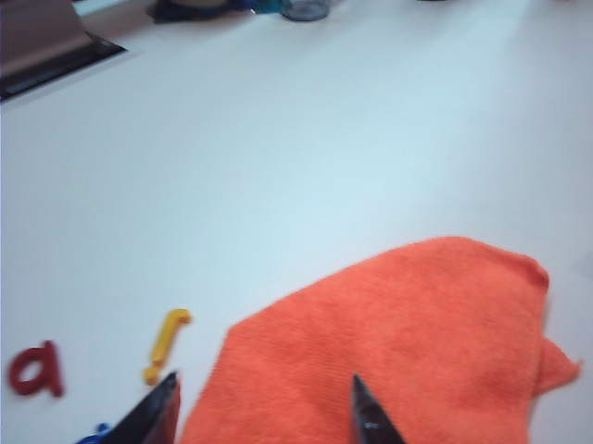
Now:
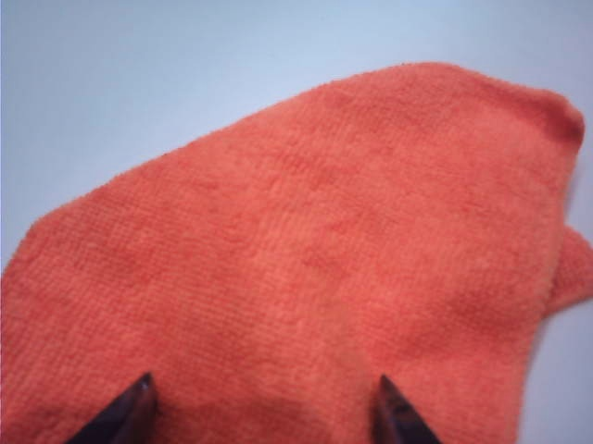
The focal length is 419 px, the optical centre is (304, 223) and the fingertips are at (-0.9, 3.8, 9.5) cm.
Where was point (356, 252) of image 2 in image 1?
[422, 345]
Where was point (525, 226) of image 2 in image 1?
[520, 335]
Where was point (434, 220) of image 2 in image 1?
[466, 329]
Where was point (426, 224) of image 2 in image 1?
[462, 331]
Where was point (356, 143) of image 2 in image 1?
[414, 284]
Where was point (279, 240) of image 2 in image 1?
[376, 336]
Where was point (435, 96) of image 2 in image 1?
[457, 256]
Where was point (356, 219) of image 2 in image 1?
[420, 326]
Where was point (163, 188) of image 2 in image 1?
[305, 306]
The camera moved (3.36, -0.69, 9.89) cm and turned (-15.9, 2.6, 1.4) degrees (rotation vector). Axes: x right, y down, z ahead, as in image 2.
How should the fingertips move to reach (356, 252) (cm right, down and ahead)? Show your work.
Match in image 1: (422, 345)
Lens distortion: small
Without the rotation = (422, 345) rotated by (15.9, -2.6, -1.4) degrees = (399, 222)
Parallax in x = 399 − 356 = 43 px
Pixels from centre = 399 − 304 = 95 px
Depth = (focal length × move right − pixels from centre × move ahead) ÷ parallax = (419 × 3.36 − 95 × 9.89) ÷ 43 = (1407.84 − 939.55) ÷ 43 = 468.29 ÷ 43 = 10.9 cm
Right of the camera = (x − centre x) × depth ÷ focal length = (356 − 304) × 10.9 ÷ 419 = 1.4 cm
Down from the camera = (y − centre y) × depth ÷ focal length = (252 − 223) × 10.9 ÷ 419 = 0.8 cm
From the fingertips = (right, down, depth) − fingertips = (1.4, 0.8, 10.9) − (-0.9, 3.8, 9.5) = (2.3, -3.0, 1.4) cm
Between the fingers? no
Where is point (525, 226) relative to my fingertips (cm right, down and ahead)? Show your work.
Match in image 1: (520, 335)
Lens distortion: small
Without the rotation = (520, 335) rotated by (15.9, -2.6, -1.4) degrees = (491, 210)
Parallax in x = 491 − 525 = -34 px
Pixels from centre = 491 − 304 = 187 px
Depth = (focal length × move right − pixels from centre × move ahead) ÷ parallax = (419 × 3.36 − 187 × 9.89) ÷ (-34) = (1407.84 − 1849.43) ÷ (-34) = -441.59 ÷ (-34) = 13.0 cm
Right of the camera = (x − centre x) × depth ÷ focal length = (525 − 304) × 13.0 ÷ 419 = 6.9 cm
Down from the camera = (y − centre y) × depth ÷ focal length = (226 − 223) × 13.0 ÷ 419 = 0.1 cm
From the fingertips = (right, down, depth) − fingertips = (6.9, 0.1, 13.0) − (-0.9, 3.8, 9.5) = (7.8, -3.7, 3.5) cm
Between the fingers? no
